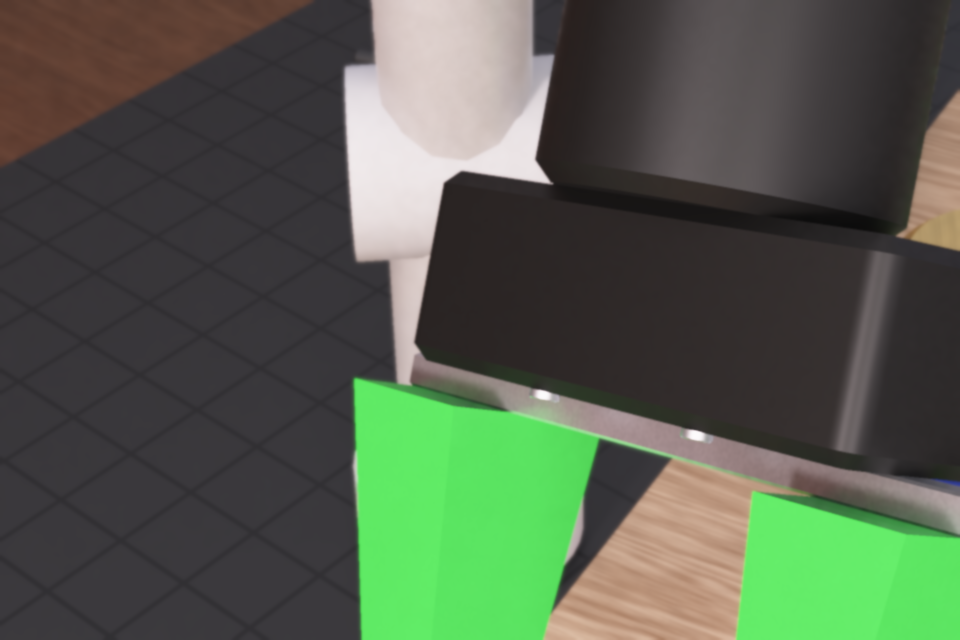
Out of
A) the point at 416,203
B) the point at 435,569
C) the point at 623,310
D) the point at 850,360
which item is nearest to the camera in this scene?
the point at 850,360

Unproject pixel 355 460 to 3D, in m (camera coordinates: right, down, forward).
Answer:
(-0.040, 0.045, 0.679)

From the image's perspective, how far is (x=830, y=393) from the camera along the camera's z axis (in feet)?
0.95

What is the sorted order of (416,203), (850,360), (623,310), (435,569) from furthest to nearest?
(416,203) > (435,569) > (623,310) > (850,360)

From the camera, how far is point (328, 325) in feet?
2.59

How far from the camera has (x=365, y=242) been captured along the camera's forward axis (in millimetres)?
593

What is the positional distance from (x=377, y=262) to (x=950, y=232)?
0.27m

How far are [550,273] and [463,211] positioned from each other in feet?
0.08

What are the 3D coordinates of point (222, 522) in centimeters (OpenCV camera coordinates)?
(-8.6, 6.8, 70.4)

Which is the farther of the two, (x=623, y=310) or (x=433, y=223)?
(x=433, y=223)

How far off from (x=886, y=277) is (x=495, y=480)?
0.308 ft

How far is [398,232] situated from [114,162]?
1.057 ft

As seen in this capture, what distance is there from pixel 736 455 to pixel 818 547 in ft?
0.10

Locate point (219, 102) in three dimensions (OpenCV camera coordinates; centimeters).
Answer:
(-11.4, -9.5, 91.9)

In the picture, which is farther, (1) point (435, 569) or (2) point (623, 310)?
(1) point (435, 569)

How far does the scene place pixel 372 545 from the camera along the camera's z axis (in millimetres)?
365

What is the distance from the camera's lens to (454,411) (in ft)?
1.14

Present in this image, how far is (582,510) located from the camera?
0.69 metres

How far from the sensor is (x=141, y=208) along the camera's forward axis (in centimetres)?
85.4

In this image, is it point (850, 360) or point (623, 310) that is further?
point (623, 310)

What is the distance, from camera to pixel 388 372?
76.5 cm

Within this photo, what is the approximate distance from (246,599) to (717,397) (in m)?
0.39

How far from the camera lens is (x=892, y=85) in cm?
31.1
